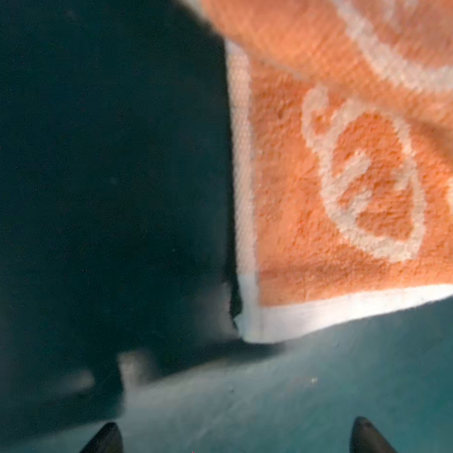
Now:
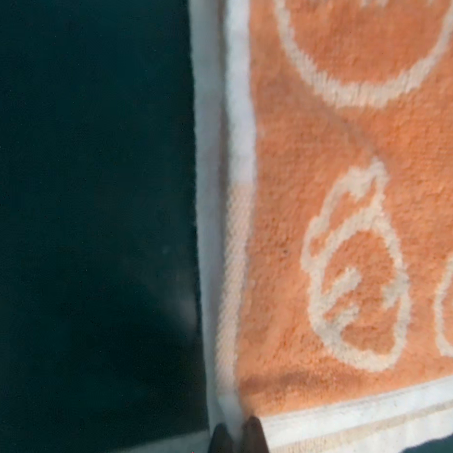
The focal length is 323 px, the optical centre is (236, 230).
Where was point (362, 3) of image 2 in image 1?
out of view
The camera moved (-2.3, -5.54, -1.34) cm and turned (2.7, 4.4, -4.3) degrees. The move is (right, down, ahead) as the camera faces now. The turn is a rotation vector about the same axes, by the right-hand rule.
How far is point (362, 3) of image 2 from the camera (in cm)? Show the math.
Match in image 1: out of view, so can't triangulate
Depth ≈ 7.8 cm
